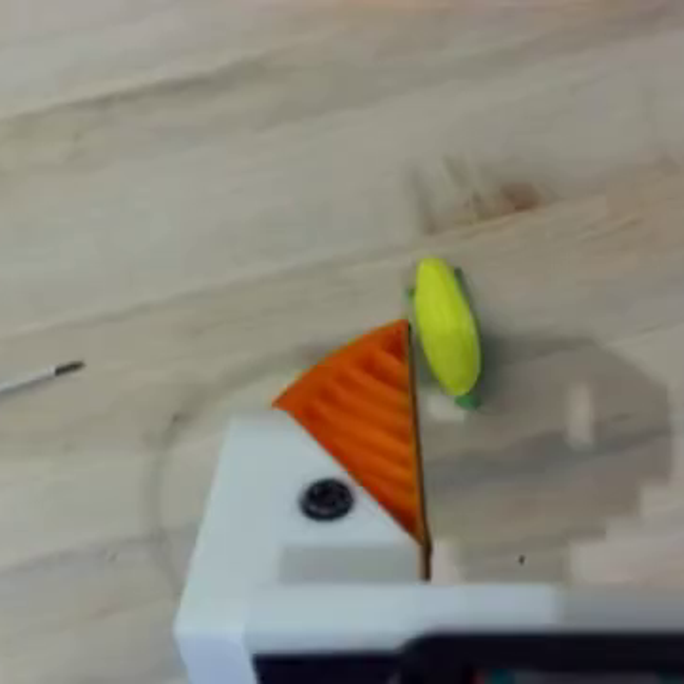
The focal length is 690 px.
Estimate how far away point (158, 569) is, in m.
0.409
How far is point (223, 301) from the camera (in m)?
0.432
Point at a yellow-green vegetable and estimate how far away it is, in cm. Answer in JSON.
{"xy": [443, 329], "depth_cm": 40.1}
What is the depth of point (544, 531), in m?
0.410
